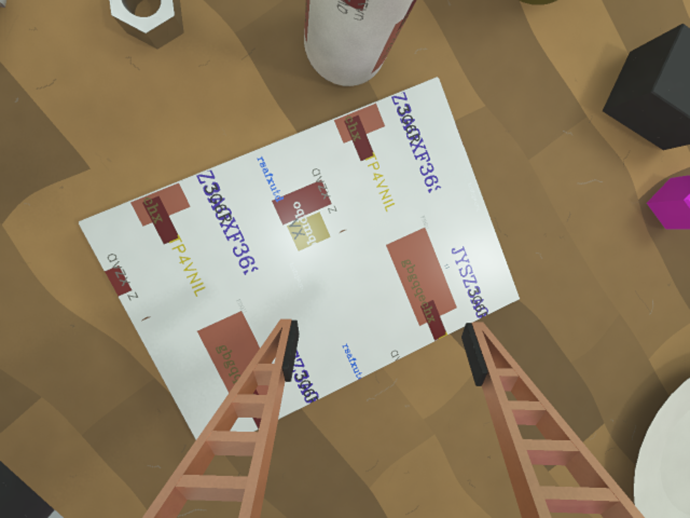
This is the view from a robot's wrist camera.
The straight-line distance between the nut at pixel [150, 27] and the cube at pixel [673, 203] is 36.0 centimeters.
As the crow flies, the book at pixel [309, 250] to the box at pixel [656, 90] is 24.3 centimeters.
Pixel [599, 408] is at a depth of 27.0 centimeters.
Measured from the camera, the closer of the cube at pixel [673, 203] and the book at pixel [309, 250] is the book.
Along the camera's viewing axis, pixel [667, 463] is 28.0 centimeters out.
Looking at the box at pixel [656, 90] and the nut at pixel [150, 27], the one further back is the box.
